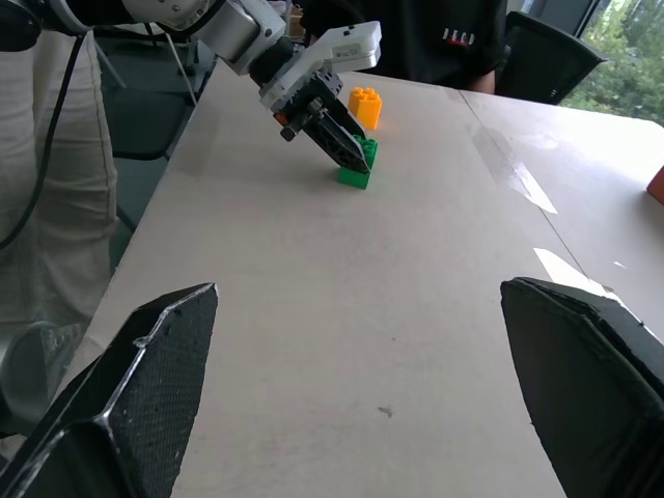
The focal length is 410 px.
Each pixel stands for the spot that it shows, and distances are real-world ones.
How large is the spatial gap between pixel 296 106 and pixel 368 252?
0.481 ft

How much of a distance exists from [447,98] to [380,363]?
53.2 cm

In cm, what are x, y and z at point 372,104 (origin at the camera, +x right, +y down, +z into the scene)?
(5.7, -17.7, 49.9)

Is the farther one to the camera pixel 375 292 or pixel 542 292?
pixel 375 292

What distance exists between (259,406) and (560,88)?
988mm

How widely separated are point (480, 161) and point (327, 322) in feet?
1.098

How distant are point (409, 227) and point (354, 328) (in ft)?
0.439

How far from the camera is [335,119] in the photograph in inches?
15.64

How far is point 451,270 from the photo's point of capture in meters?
0.340

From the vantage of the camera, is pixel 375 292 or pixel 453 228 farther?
pixel 453 228

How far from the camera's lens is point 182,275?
0.286 metres

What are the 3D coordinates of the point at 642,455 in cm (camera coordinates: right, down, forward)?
(4.5, 2.9, 5.7)

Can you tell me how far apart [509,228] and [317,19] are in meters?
0.681

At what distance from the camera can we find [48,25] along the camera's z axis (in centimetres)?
31.7

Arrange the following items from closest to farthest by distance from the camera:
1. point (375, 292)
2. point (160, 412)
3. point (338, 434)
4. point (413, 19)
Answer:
point (160, 412) < point (338, 434) < point (375, 292) < point (413, 19)

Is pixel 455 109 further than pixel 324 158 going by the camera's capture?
Yes

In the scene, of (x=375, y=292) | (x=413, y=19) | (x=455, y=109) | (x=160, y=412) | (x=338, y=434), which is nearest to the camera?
(x=160, y=412)

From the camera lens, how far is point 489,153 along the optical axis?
20.69 inches

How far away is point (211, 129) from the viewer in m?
0.454

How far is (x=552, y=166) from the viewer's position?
528mm

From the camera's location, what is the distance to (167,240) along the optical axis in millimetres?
311

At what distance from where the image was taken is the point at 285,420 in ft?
0.726

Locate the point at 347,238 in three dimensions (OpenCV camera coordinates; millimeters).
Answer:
(17, -9, 347)
